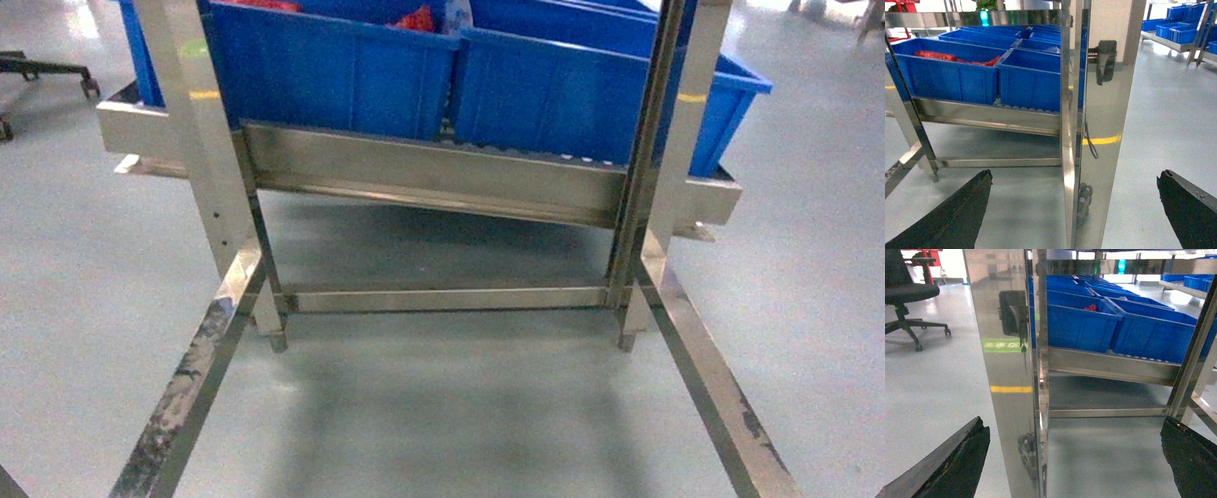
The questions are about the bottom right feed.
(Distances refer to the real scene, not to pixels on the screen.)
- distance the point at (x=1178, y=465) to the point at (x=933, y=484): 94 mm.
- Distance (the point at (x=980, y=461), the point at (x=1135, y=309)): 1202 mm.
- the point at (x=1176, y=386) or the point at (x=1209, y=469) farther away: The point at (x=1176, y=386).
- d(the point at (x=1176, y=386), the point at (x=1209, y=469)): 922 mm.
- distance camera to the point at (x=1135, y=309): 1122 mm.
